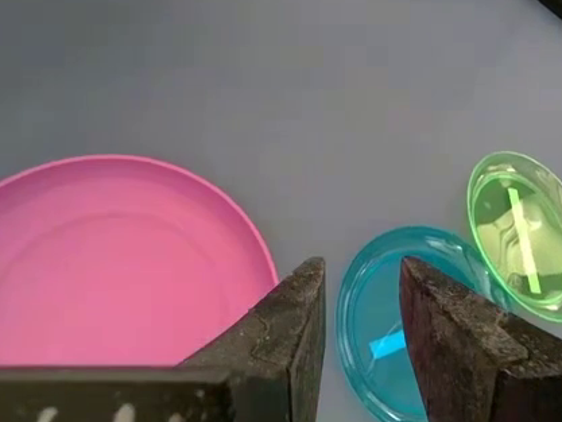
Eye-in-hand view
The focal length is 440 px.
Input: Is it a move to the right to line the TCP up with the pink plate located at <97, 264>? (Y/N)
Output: N
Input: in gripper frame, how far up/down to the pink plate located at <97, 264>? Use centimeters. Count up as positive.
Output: -6.4
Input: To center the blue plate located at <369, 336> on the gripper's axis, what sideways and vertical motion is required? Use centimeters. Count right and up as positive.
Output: [1.9, -13.3]
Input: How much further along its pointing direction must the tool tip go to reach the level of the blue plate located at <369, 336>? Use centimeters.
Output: 15.8
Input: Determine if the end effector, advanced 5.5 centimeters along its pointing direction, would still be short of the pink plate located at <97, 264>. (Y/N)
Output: Y
